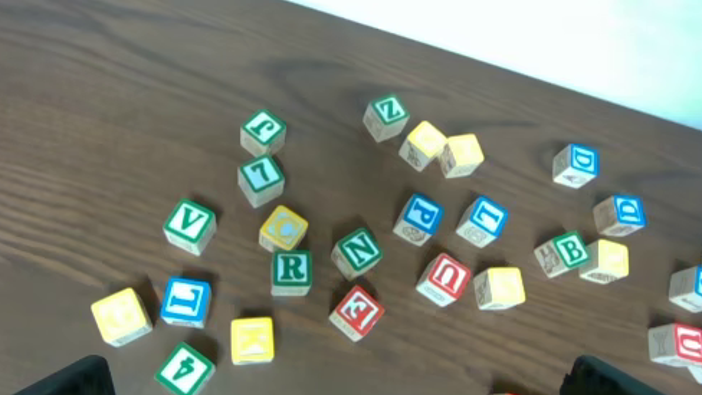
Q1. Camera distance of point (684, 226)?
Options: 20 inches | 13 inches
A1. 20 inches

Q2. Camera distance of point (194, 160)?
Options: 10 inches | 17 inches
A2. 17 inches

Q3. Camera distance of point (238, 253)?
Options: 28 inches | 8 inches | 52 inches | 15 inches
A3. 15 inches

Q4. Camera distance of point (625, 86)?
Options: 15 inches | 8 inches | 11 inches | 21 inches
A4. 21 inches

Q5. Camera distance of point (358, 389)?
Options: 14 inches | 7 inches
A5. 14 inches

